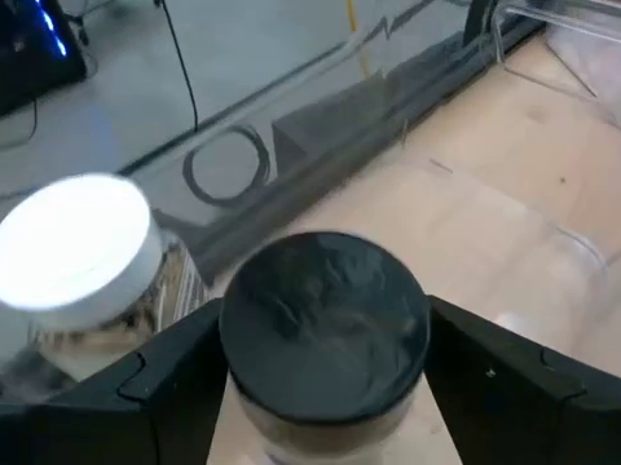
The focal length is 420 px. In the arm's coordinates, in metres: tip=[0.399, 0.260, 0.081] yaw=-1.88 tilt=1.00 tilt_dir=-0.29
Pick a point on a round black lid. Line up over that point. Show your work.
Round black lid: at (324, 327)
Where the gripper would land: (318, 309)
Gap right in the picture ≈ -0.001 m
Gap up in the picture ≈ -0.016 m
Picture right, in the arm's axes = (cos(yaw), sin(yaw)) = (cos(-1.88), sin(-1.88)) = (-0.304, -0.953)
Picture up, in the arm's axes = (-sin(yaw), cos(yaw)) = (0.953, -0.304)
Move = gap right · picture right + gap up · picture up = -0.001 · (-0.304, -0.953) + (-0.016) · (0.953, -0.304) = (-0.015, 0.006) m
New position = tip + move = (0.399, 0.260) + (-0.015, 0.006) = (0.384, 0.266) m
Distance to move = √((-0.015)² + 0.006²) = 0.016 m
Already lined up (within 0.02 m)? 0.016 < 0.02, so yes
